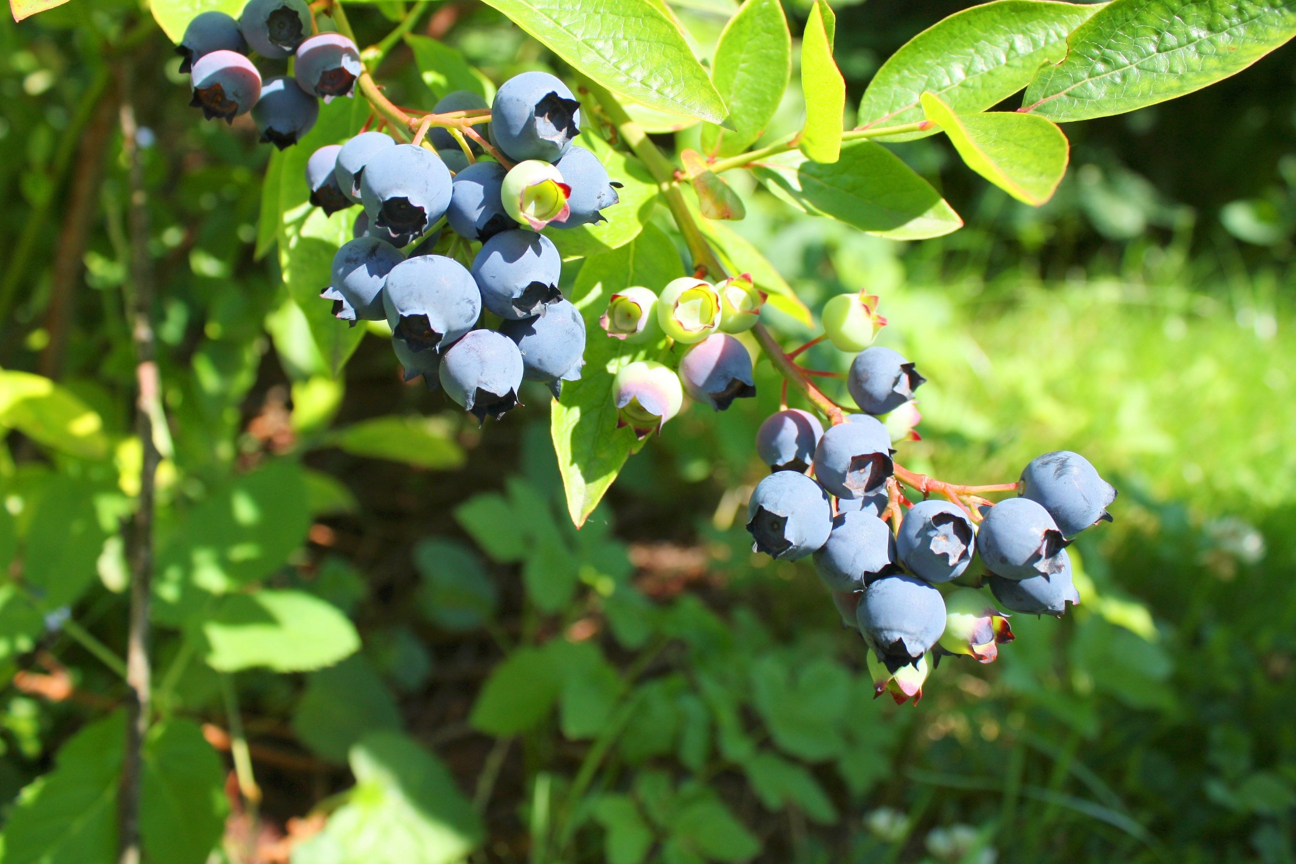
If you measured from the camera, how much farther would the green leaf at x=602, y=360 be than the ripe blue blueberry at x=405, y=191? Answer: 2.9 centimetres.
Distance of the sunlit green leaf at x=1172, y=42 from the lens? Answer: 18.4 centimetres.
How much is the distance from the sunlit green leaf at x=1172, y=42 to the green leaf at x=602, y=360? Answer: 9.7 centimetres.
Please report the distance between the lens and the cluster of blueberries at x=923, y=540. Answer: 18.5 centimetres.
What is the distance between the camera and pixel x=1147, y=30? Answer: 18.5 centimetres.
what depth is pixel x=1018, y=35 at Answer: 19.5 centimetres.
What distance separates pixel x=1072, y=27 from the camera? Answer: 19.4 centimetres.
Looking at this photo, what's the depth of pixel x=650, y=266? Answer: 20.8 centimetres.
